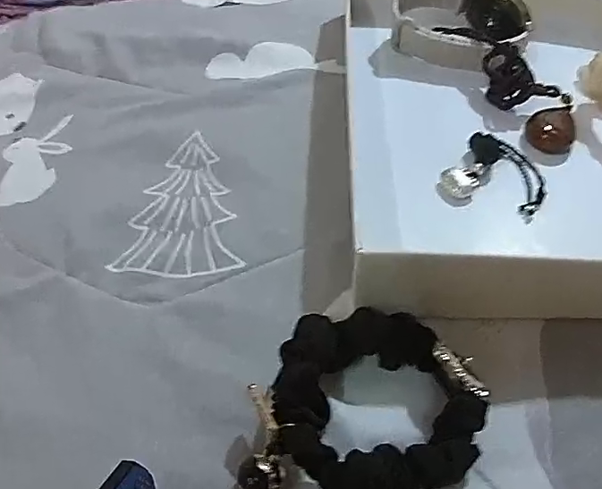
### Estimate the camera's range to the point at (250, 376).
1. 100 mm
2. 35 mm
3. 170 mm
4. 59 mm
3. 170 mm

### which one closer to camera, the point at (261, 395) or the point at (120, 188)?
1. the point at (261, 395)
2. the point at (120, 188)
1. the point at (261, 395)

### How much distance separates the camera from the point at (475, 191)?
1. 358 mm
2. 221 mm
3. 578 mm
2. 221 mm

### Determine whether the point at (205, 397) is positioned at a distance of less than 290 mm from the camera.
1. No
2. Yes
2. Yes

